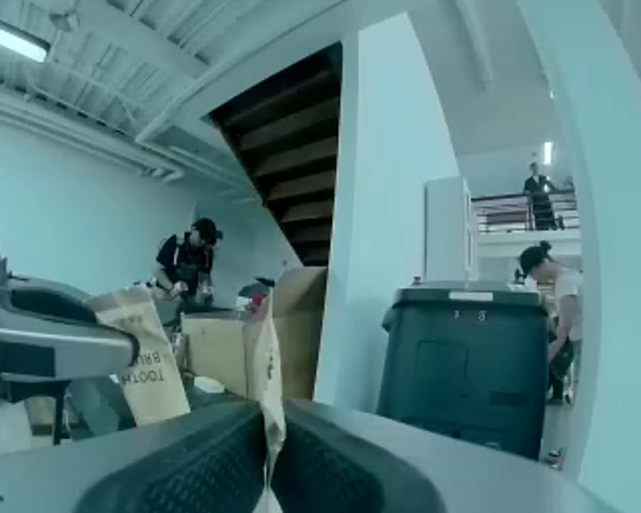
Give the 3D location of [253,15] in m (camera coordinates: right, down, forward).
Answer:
(-0.349, -1.423, 1.455)

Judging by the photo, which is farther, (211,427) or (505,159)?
(505,159)

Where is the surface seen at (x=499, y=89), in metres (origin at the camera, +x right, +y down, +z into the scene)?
(3.168, -2.821, 4.544)

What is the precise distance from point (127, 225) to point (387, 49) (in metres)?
3.010

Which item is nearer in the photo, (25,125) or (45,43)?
(45,43)

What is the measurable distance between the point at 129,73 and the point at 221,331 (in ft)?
7.142

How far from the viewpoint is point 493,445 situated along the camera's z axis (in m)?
0.798

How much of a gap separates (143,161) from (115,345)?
10.962 feet

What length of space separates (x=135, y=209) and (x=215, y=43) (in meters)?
2.139

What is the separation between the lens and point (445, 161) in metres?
2.662

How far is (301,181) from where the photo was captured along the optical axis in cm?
254.1

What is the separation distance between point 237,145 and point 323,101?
2.917 feet

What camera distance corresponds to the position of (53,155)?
2249 millimetres

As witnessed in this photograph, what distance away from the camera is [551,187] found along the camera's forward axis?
15.154 feet

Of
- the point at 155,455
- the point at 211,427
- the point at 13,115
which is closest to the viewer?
the point at 155,455

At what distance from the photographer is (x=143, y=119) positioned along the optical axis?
7.857ft

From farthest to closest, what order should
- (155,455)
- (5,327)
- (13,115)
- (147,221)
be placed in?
(147,221) → (13,115) → (5,327) → (155,455)

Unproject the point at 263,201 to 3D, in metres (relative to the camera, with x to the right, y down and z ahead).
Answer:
(-0.539, -0.529, 2.814)

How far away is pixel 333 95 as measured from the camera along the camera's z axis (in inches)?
74.94

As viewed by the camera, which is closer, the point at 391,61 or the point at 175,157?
the point at 391,61

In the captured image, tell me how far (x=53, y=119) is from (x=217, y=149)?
5.494ft

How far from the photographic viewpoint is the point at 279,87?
193.1 cm

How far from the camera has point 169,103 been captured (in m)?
1.967
